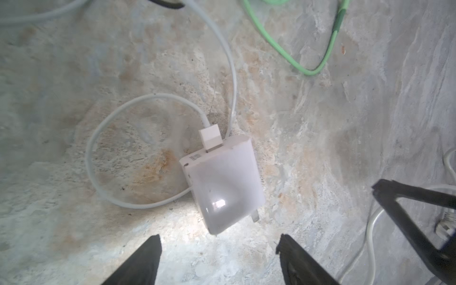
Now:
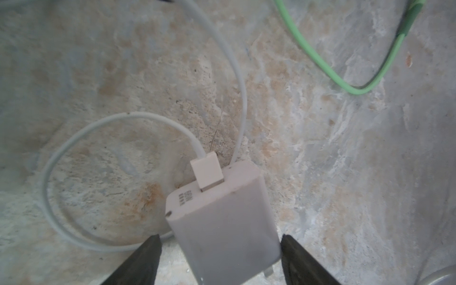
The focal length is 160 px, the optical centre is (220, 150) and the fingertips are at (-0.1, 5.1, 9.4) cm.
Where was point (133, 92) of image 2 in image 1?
[147, 78]
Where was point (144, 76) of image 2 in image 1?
[154, 65]
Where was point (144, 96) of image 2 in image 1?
[155, 80]
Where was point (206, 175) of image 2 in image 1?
[210, 140]
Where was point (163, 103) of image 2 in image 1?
[170, 85]
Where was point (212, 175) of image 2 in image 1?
[215, 139]
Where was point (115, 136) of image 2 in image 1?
[135, 113]
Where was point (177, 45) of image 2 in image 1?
[177, 41]
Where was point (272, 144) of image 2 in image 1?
[253, 115]
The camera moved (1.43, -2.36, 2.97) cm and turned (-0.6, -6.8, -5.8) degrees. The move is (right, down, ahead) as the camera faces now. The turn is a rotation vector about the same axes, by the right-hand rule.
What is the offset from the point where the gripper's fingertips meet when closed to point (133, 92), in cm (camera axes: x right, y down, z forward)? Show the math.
Same point in image 1: (147, 78)
Lens distortion: small
Without the rotation = (147, 78) rotated by (0.6, 6.8, 5.8) degrees = (176, 73)
Shift in x = 176 − 133 = 43 px
Pixels from centre = 176 − 220 = -44 px
Depth = (focal length × move right − pixels from centre × move ahead) ÷ shift = (160 × 1.43 − (-44) × 2.97) ÷ 43 = (228.8 − (-130.68)) ÷ 43 = 359.48 ÷ 43 = 8.4 cm
Right of the camera = (x − centre x) × depth ÷ focal length = (133 − 220) × 8.4 ÷ 160 = -4.6 cm
Down from the camera = (y − centre y) × depth ÷ focal length = (92 − 150) × 8.4 ÷ 160 = -3.0 cm
From the fingertips = (right, down, depth) − fingertips = (-4.6, -3.0, 8.4) − (-0.1, 5.1, 9.4) = (-4.5, -8.1, -1.0) cm
Between the fingers? no
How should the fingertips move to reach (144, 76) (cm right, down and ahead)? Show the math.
Same point in image 1: (154, 65)
Lens distortion: small
Without the rotation = (154, 65) rotated by (0.6, 6.8, 5.8) degrees = (184, 61)
Shift in x = 184 − 144 = 40 px
Pixels from centre = 184 − 220 = -36 px
Depth = (focal length × move right − pixels from centre × move ahead) ÷ shift = (160 × 1.43 − (-36) × 2.97) ÷ 40 = (228.8 − (-106.92)) ÷ 40 = 335.72 ÷ 40 = 8.4 cm
Right of the camera ≈ -4.0 cm
Down from the camera ≈ -3.7 cm
From the fingertips = (right, down, depth) − fingertips = (-4.0, -3.7, 8.4) − (-0.1, 5.1, 9.4) = (-3.9, -8.8, -1.0) cm
Between the fingers? no
